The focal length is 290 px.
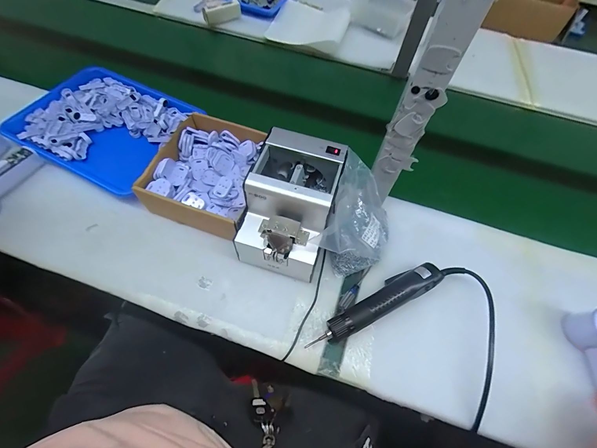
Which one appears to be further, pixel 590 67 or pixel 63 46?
pixel 590 67

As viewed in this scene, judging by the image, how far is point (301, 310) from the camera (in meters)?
0.453

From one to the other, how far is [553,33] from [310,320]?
2.459 metres

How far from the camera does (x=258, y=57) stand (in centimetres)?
97.6

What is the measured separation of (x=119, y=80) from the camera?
2.190 feet

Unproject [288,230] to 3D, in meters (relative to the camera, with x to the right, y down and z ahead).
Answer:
(-0.014, 0.009, 0.414)

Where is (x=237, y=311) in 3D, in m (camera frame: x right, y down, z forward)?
(-0.094, 0.133, 0.448)

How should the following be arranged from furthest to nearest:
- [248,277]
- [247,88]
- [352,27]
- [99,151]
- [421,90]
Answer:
[352,27] > [247,88] > [99,151] > [248,277] > [421,90]

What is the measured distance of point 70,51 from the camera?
2.735 ft

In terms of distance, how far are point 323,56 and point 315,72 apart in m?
0.200

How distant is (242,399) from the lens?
0.478 meters

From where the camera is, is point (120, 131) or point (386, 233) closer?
point (386, 233)

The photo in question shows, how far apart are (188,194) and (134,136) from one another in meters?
0.231

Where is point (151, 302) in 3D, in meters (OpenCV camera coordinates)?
(-0.225, 0.119, 0.447)

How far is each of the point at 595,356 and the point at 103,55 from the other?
4.147 feet

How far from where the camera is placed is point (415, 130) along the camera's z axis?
0.392m

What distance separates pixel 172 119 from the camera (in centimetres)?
62.7

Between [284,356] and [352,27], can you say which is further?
[352,27]

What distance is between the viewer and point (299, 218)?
0.441 meters

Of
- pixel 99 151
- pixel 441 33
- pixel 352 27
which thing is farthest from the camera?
pixel 352 27

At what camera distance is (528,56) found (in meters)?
0.938

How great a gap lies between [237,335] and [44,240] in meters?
0.376

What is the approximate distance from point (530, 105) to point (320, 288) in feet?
2.502
